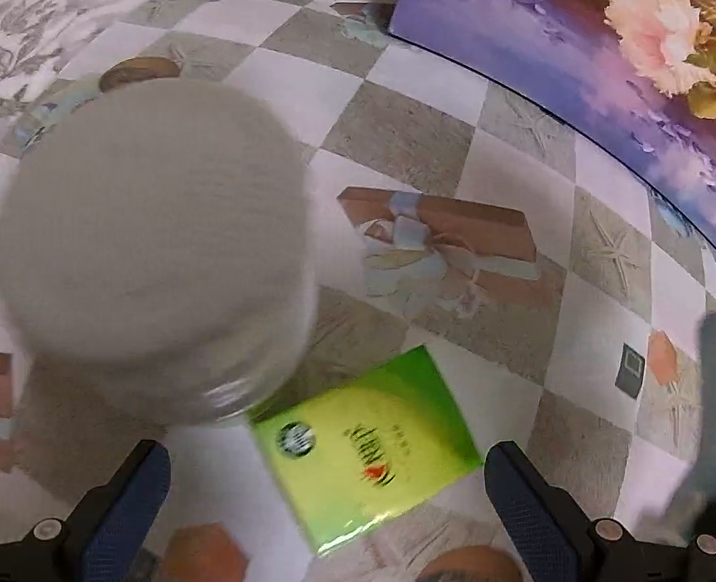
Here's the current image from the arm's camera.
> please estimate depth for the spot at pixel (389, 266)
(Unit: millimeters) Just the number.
167
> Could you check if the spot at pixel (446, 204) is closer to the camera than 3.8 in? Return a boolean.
False
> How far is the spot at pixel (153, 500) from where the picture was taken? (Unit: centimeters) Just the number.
8.8
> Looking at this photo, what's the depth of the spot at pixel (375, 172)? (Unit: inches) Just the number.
7.2
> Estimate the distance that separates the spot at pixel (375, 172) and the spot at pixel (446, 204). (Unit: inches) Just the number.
1.4
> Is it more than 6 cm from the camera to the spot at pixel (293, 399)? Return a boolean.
True
